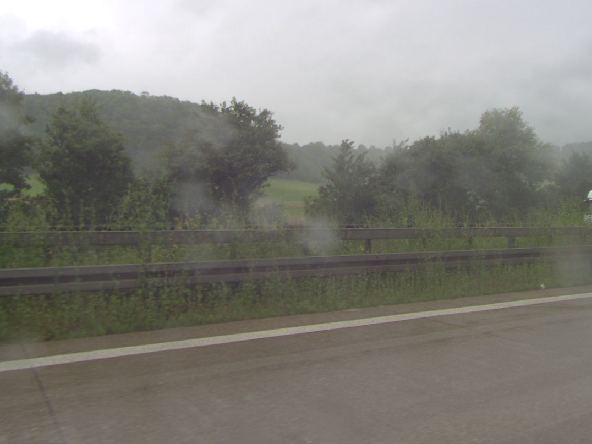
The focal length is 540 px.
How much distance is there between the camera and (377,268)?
948 cm

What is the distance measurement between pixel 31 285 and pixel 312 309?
152 inches

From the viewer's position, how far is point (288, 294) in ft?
25.9

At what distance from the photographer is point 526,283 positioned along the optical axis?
10774 mm

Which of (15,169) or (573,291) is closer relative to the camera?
(573,291)

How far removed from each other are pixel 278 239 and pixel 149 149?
28.0 m

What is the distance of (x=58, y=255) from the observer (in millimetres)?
6561

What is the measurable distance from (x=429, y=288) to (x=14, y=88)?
83.8 ft

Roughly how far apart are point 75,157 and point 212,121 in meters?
8.78

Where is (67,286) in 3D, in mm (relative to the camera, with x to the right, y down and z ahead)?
(-2789, 753, 6464)

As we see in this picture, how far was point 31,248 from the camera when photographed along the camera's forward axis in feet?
21.0

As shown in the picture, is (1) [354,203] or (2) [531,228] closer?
(2) [531,228]

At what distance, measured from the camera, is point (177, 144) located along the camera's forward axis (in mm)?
33019

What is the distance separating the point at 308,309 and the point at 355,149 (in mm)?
31574

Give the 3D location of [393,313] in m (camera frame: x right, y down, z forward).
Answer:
(1.33, 1.21, 7.55)

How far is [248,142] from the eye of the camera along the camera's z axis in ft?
109

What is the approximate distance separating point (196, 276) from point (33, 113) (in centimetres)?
2354

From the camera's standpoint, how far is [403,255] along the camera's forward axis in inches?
382

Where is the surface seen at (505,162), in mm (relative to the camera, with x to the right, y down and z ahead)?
(20898, -5798, 55487)

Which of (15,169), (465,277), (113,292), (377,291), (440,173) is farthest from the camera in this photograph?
(440,173)

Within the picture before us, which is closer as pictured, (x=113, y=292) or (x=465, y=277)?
(x=113, y=292)

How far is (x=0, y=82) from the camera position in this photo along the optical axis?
85.1 feet

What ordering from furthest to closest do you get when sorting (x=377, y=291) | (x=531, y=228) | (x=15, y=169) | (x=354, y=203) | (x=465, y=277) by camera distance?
(x=354, y=203)
(x=15, y=169)
(x=531, y=228)
(x=465, y=277)
(x=377, y=291)
